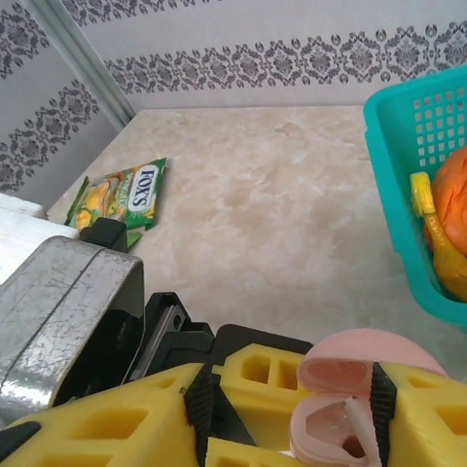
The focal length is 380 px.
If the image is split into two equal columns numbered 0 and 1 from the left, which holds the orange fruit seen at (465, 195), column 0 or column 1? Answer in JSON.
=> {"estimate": "column 1"}
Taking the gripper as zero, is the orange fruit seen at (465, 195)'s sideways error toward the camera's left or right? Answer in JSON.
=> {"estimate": "right"}
